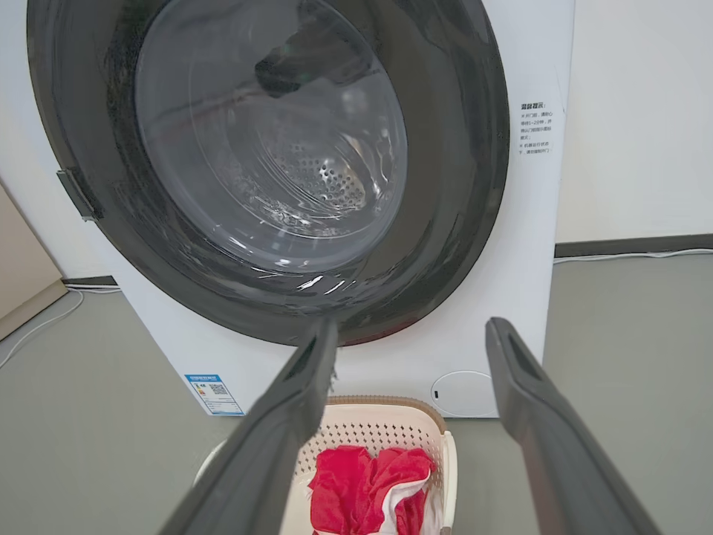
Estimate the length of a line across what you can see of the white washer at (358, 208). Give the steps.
Real size ≈ 55.1 cm
Edge pixels: (80, 208), (556, 208)
Size in the image = 556 − 80 = 476 px
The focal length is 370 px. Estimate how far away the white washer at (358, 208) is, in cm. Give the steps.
Distance from the camera = focal length × real size ÷ size in the image = 370 × 55.1 ÷ 476 = 42.8 cm
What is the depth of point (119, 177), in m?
0.41
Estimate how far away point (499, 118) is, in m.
0.32
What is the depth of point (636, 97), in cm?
83.4
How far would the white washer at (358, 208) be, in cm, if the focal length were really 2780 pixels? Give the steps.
Distance from the camera = focal length × real size ÷ size in the image = 2780 × 55.1 ÷ 476 = 321.8 cm
